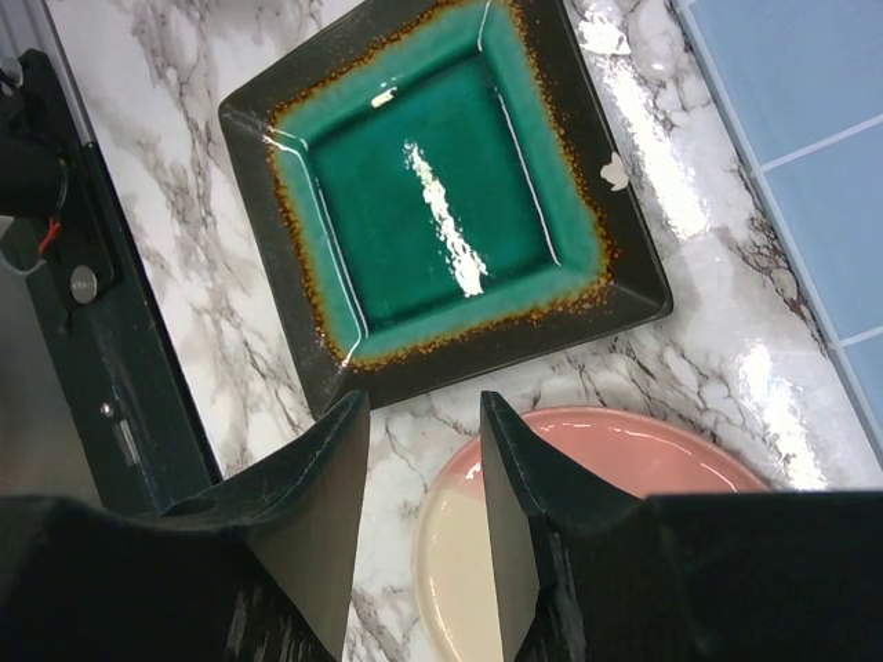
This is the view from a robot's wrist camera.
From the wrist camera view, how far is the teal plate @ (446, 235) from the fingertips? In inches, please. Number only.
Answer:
6.4
